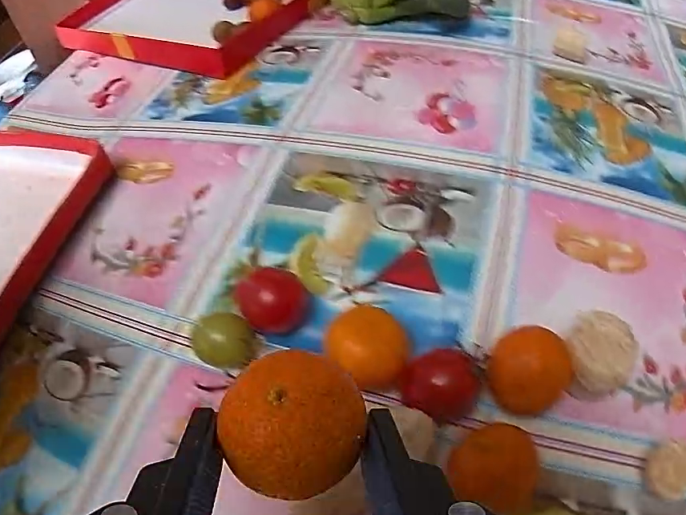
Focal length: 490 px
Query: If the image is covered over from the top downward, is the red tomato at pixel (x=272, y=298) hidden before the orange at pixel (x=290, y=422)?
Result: yes
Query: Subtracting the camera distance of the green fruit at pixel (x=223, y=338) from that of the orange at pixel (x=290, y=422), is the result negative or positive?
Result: negative
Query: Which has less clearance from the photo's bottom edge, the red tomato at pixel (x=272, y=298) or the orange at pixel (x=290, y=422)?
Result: the orange
